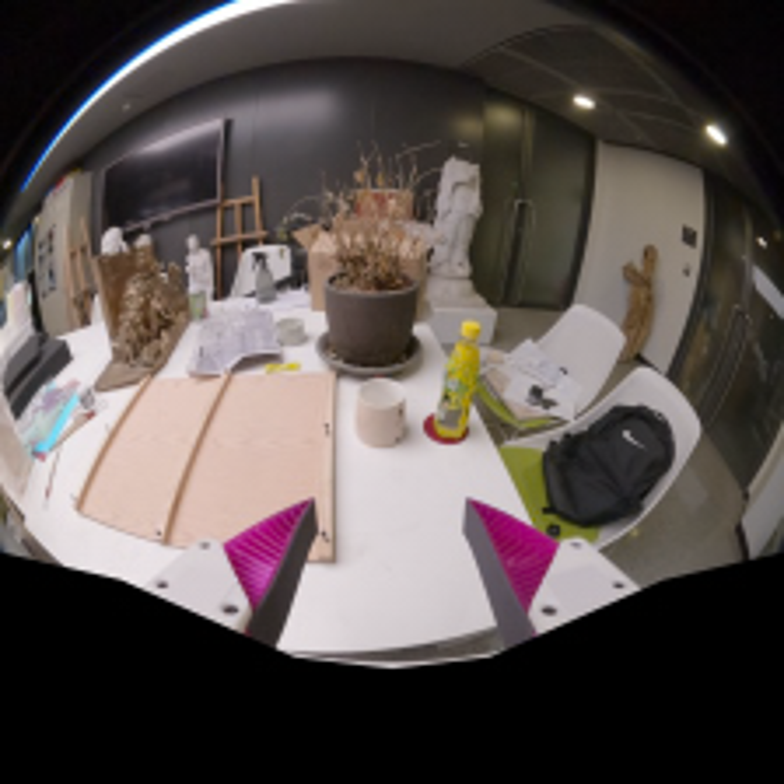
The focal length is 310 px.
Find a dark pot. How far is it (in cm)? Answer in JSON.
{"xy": [365, 327], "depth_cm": 66.3}
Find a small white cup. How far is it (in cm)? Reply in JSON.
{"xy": [372, 432], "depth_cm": 53.4}
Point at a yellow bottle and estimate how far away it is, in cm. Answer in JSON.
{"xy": [449, 421], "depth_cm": 54.9}
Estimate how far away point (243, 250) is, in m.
2.30
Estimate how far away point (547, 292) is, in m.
3.43
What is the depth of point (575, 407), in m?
1.12
